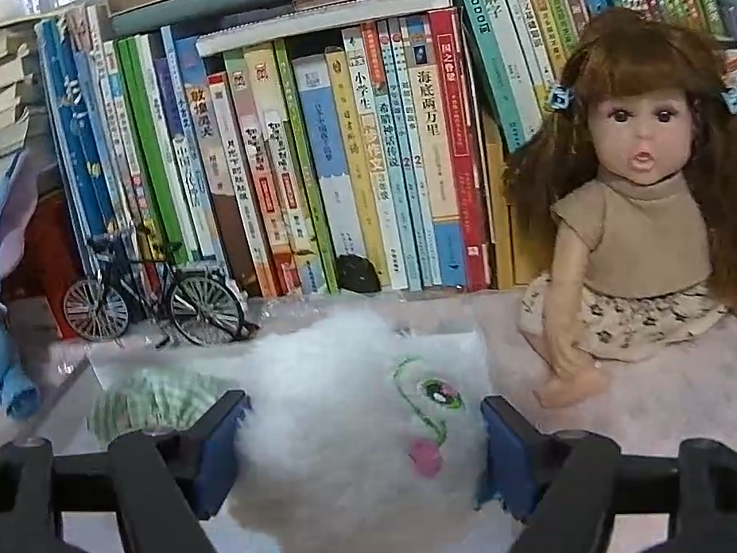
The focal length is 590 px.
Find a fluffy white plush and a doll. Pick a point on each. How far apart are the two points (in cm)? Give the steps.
Fluffy white plush: at (360, 434), depth ≈ 11.8 cm
Doll: at (647, 176), depth ≈ 33.0 cm
Difference across the image ≈ 19.4 cm
Depth difference = 33.0 - 11.8 = 21.2 cm
Total distance = √(difference across the image² + depth difference²) = √(19.4² + 21.2²) = 28.7 cm
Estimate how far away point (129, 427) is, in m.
0.316
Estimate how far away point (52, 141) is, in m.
0.460
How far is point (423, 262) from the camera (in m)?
0.517
